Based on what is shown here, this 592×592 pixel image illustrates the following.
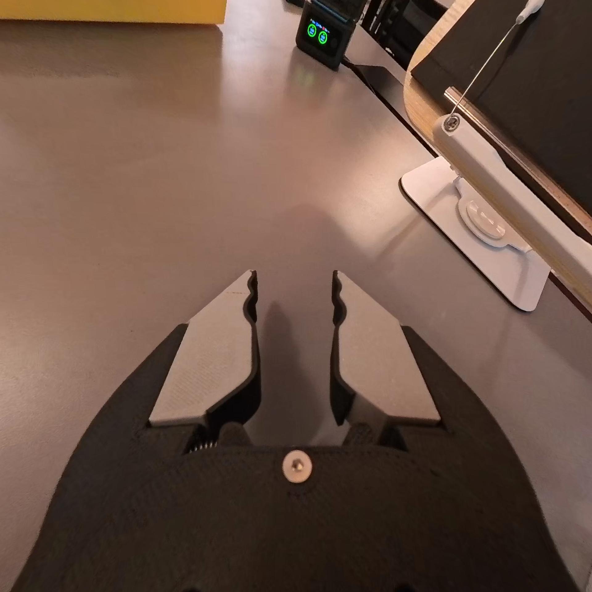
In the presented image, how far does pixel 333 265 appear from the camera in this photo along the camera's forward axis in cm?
22.3

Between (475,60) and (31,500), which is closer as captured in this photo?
(31,500)

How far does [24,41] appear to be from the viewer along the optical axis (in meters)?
0.21

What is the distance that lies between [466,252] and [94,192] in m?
0.37

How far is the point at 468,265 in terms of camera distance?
29.3cm

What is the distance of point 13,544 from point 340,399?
14.8 cm

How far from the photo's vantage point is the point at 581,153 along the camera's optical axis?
19.0 cm

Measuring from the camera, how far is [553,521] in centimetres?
18.8

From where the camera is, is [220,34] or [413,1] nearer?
[220,34]

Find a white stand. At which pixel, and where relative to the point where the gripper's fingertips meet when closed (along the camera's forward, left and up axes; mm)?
[474,230], offset (161, -226, 68)

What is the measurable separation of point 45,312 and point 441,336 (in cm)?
28.9

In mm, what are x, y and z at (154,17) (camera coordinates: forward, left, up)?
(272, 155, 305)

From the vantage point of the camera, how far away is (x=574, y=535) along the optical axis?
18.9 centimetres

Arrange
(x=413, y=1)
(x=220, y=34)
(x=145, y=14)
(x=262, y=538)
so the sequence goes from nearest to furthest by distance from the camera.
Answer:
(x=262, y=538), (x=145, y=14), (x=220, y=34), (x=413, y=1)

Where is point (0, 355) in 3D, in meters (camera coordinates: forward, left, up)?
(0.123, 0.146, -0.029)

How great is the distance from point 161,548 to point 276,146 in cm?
30.2

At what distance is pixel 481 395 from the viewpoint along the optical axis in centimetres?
21.7

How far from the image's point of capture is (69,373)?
12.9 cm
